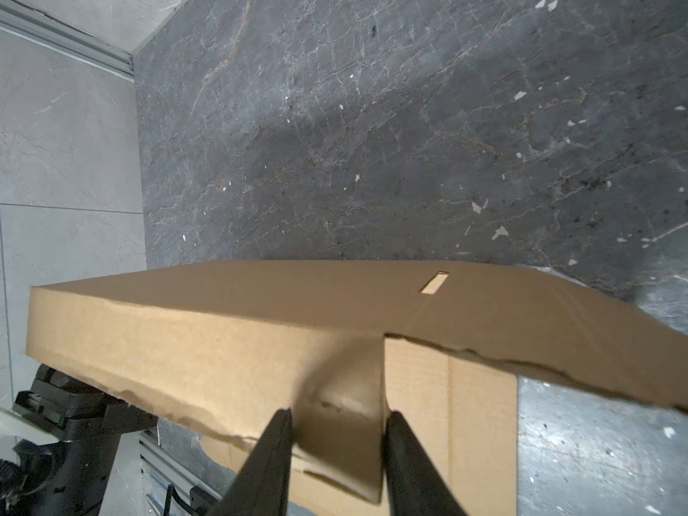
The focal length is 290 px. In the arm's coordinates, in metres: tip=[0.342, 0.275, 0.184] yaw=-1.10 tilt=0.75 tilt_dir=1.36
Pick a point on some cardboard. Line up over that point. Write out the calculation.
Cardboard: pixel (282, 355)
Where the gripper would land: (335, 423)
Gap right in the picture ≈ -0.014 m
Gap up in the picture ≈ 0.022 m
Picture right, in the arm's axes = (cos(yaw), sin(yaw)) = (cos(-1.10), sin(-1.10)) = (0.454, -0.891)
Picture up, in the arm's axes = (-sin(yaw), cos(yaw)) = (0.891, 0.454)
Move = gap right · picture right + gap up · picture up = -0.014 · (0.454, -0.891) + 0.022 · (0.891, 0.454) = (0.013, 0.022) m
New position = tip + move = (0.342, 0.275) + (0.013, 0.022) = (0.355, 0.297) m
Distance to move = √(0.013² + 0.022²) = 0.026 m
Lined up already (within 0.02 m)? 0.026 ≥ 0.02, so no
